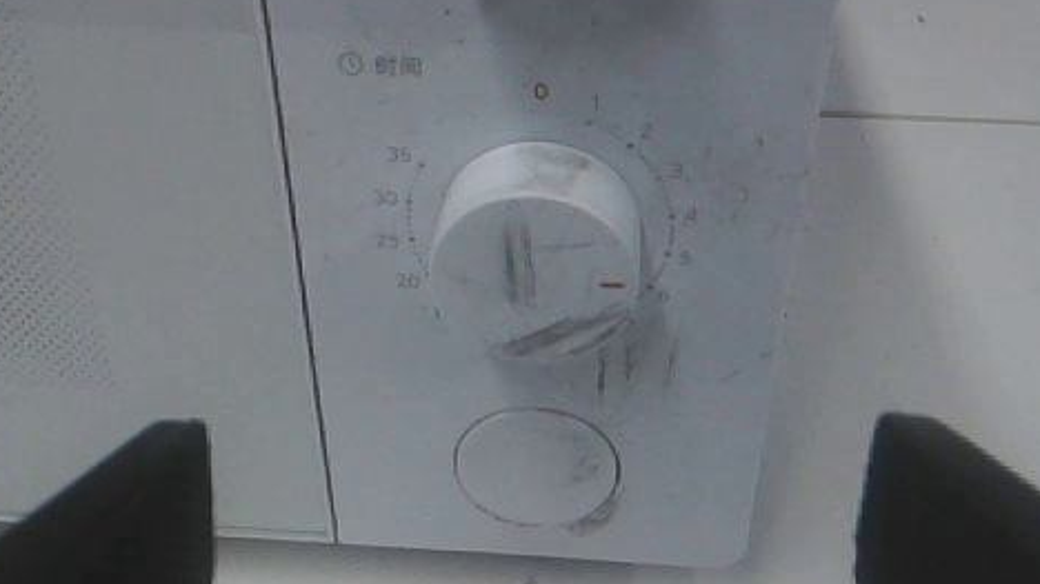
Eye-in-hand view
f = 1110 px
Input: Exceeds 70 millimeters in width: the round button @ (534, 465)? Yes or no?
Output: no
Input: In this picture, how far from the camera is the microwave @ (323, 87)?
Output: 193 millimeters
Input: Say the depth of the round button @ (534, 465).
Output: 239 millimeters
